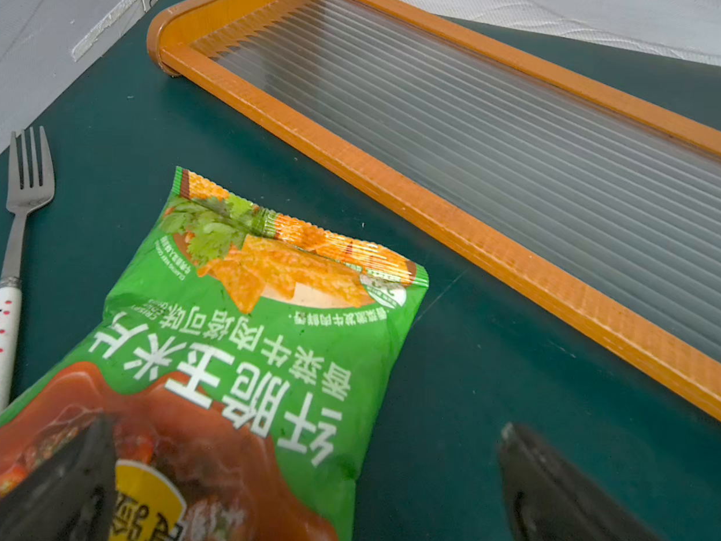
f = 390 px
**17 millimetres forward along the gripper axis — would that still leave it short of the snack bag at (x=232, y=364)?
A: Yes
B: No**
A: Yes

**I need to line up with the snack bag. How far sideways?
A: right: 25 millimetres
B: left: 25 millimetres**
B: left: 25 millimetres

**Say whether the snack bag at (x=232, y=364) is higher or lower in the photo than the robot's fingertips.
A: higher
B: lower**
A: higher

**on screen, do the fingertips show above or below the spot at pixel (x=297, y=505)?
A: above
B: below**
A: above

